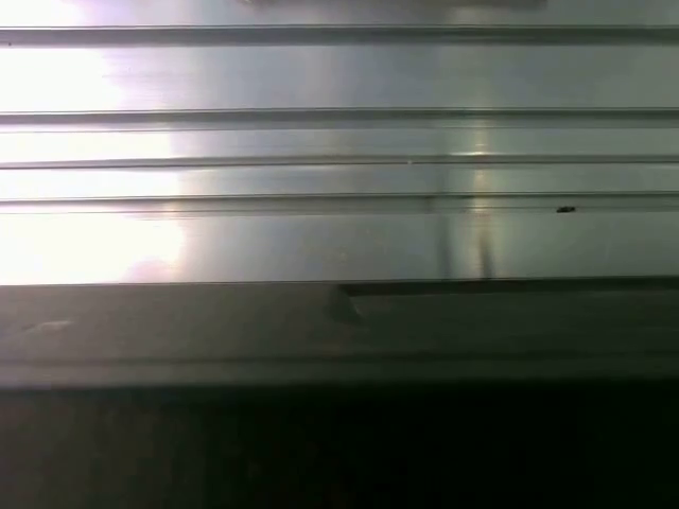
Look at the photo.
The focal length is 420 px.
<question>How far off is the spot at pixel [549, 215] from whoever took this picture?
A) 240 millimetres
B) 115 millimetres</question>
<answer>A</answer>
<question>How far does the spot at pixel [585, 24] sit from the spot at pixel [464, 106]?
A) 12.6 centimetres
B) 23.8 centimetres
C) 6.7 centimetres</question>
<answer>C</answer>
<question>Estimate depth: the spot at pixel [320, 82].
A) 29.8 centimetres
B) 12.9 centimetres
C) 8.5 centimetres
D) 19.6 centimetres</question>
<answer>D</answer>
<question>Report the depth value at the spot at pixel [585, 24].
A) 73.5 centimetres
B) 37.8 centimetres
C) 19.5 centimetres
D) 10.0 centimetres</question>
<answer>C</answer>
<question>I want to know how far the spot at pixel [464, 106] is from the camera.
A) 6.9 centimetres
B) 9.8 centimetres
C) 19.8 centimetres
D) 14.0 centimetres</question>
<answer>C</answer>
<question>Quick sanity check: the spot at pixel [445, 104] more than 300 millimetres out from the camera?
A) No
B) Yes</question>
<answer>A</answer>
